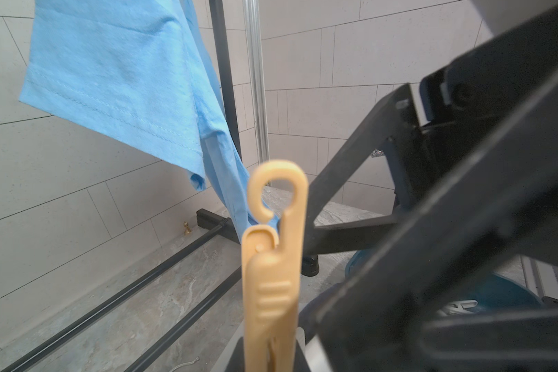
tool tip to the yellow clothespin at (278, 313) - 1.5 inches.
